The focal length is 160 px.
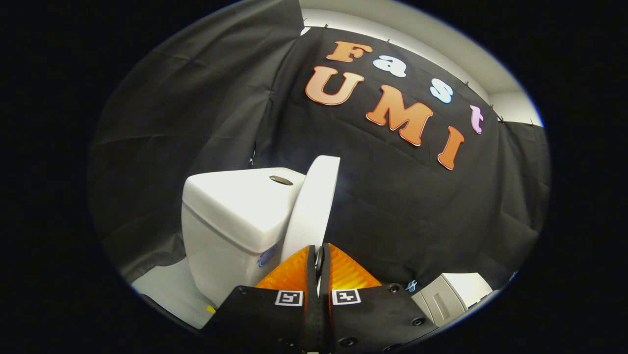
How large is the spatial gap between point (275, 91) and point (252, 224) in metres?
1.215

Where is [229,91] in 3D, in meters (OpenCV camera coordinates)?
(-0.534, -0.610, 0.689)

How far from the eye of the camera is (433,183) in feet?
2.940

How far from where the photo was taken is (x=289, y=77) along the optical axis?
3.249 feet

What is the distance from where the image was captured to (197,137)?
26.31 inches

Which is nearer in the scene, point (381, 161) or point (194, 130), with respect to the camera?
point (194, 130)

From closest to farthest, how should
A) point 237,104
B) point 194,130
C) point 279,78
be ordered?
point 194,130
point 237,104
point 279,78

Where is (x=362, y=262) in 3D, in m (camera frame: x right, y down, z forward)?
(0.359, 0.777, 1.093)

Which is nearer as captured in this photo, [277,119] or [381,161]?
[381,161]

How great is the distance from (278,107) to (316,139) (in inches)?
17.04

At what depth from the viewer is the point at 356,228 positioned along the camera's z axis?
41.97 inches

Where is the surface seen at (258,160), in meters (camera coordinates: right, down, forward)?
(-0.464, -0.168, 1.151)

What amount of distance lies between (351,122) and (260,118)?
0.638 m

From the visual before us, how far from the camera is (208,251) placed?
0.159 metres

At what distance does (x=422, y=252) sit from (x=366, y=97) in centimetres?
144.4

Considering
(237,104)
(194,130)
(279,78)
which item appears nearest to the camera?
(194,130)

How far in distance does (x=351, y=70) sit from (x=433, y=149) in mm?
912

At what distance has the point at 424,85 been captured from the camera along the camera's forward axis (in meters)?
0.791

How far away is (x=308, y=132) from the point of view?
3.482 ft

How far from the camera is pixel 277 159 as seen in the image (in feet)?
3.793

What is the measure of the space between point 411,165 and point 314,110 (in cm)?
80.8

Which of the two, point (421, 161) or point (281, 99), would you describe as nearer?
point (421, 161)

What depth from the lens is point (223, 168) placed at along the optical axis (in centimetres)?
92.2
